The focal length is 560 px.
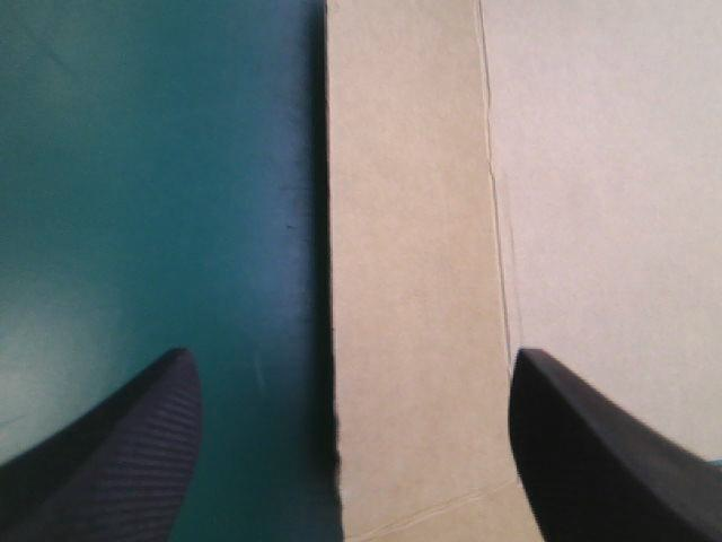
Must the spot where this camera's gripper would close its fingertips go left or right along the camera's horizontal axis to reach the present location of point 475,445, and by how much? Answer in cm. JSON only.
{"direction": "right", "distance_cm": 4.8}

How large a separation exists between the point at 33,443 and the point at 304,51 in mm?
208

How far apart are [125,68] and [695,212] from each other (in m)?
0.283

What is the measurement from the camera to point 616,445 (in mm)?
81

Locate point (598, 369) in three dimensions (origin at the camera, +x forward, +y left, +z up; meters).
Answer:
(0.255, -0.110, -0.057)

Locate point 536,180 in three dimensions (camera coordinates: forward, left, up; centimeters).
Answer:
(27.2, -8.7, 3.1)

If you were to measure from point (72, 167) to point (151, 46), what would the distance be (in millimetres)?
69

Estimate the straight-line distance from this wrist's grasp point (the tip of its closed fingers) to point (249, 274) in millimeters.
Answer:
137

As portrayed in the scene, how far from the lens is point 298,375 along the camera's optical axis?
240 mm

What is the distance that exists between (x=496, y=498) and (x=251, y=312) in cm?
13.0

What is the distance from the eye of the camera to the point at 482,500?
23.1 cm

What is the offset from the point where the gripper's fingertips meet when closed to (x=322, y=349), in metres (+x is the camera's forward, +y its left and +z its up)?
(0.124, 0.017, -0.015)

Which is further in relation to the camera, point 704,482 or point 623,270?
point 623,270

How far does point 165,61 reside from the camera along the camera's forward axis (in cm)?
26.6

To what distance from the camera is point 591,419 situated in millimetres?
88

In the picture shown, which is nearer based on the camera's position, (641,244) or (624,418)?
(624,418)

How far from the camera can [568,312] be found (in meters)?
0.259

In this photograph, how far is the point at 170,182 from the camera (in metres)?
0.252

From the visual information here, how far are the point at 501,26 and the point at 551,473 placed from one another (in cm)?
24.8

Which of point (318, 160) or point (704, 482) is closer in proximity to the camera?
point (704, 482)

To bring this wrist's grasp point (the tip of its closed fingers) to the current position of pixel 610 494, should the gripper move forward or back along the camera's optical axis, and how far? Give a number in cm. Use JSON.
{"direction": "back", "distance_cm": 4.2}

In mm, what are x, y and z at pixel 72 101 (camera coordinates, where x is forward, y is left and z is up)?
(256, 129, 65)

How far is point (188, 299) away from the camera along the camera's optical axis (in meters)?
0.241

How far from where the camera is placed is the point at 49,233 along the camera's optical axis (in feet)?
0.790
